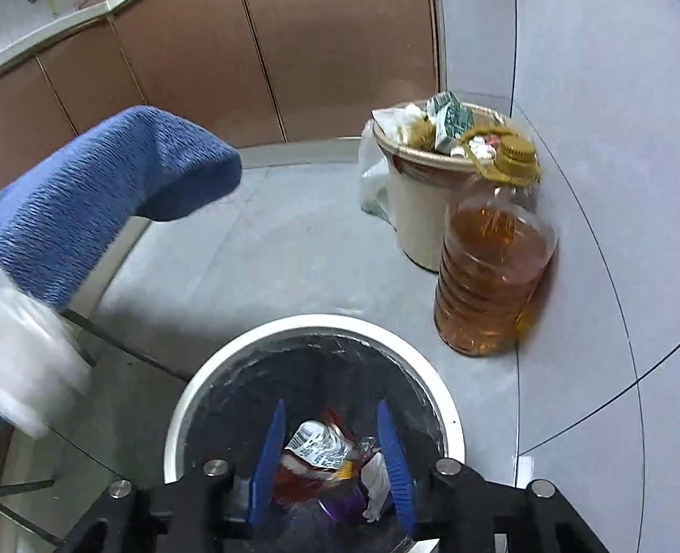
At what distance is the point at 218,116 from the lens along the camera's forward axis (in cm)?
89.0

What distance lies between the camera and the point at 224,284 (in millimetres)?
708

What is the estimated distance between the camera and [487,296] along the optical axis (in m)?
0.406

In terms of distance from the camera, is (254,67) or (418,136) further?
(254,67)

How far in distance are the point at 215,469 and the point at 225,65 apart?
0.992 metres

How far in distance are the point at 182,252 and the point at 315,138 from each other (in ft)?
1.656

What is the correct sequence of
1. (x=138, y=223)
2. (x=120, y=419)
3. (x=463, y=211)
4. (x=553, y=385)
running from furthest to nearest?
1. (x=138, y=223)
2. (x=120, y=419)
3. (x=463, y=211)
4. (x=553, y=385)

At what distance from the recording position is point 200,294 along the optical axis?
698 mm

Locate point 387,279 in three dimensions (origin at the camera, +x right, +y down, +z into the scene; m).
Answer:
(0.096, 0.006, 0.651)

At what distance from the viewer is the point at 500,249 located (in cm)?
38.4

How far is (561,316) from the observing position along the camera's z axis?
1.127ft

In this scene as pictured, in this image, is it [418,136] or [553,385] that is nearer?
[553,385]

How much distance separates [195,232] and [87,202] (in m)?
0.708

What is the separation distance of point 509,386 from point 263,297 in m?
0.506

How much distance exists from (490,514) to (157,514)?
0.258ft

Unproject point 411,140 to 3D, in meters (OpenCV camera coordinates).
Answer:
(0.120, -0.234, 0.513)

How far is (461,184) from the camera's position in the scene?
1.411ft

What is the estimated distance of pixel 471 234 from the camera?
39.7 centimetres

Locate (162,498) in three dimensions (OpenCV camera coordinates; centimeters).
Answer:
(-4.4, 5.3, 5.8)

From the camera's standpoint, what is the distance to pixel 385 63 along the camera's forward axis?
2.285 feet

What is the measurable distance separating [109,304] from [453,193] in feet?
2.871

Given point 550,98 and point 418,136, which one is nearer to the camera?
point 550,98

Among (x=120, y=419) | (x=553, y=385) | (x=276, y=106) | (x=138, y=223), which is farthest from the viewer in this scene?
(x=138, y=223)
